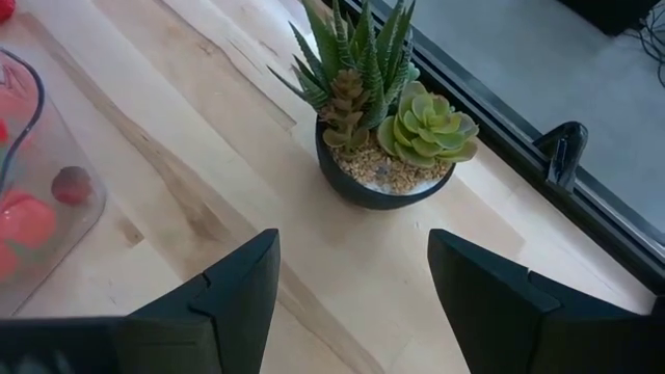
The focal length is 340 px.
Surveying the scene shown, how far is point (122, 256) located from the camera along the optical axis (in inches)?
8.68

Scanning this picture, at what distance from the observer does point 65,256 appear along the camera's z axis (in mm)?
213

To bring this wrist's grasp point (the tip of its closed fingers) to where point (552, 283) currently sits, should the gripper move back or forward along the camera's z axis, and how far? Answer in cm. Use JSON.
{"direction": "back", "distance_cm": 4.0}

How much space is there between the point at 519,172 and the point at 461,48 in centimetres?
161.5

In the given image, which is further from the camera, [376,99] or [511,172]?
[511,172]

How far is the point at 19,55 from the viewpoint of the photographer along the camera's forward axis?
262mm

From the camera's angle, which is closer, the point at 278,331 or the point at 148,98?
the point at 278,331

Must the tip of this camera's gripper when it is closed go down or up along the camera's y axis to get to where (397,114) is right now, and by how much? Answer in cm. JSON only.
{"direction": "up", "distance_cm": 6.5}

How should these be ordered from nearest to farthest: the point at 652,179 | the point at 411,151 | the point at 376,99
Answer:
the point at 376,99, the point at 411,151, the point at 652,179

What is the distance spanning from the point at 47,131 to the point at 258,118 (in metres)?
0.15

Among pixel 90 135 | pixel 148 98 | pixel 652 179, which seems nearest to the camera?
pixel 90 135

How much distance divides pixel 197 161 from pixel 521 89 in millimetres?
1807

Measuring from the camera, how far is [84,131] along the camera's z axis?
0.25m

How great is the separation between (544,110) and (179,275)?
1.88 m

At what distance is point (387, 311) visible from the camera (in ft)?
0.79

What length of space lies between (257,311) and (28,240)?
180mm

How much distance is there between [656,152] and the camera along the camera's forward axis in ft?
5.51

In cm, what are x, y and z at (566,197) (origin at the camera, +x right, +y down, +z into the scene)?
(20.9, 1.0, 29.8)

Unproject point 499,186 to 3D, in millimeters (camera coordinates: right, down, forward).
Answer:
(153, -1, 308)

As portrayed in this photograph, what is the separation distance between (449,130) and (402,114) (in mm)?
33

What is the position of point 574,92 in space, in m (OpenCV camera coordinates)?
(1.258, -0.488, 1.733)

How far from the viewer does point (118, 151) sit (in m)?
0.25

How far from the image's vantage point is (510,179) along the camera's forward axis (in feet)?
1.03

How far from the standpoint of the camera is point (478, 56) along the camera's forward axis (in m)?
1.70

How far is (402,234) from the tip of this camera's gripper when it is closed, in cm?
16.7

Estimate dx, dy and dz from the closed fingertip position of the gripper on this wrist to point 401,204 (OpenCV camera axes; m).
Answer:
(0.037, -0.007, 0.120)

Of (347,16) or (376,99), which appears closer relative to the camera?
(376,99)
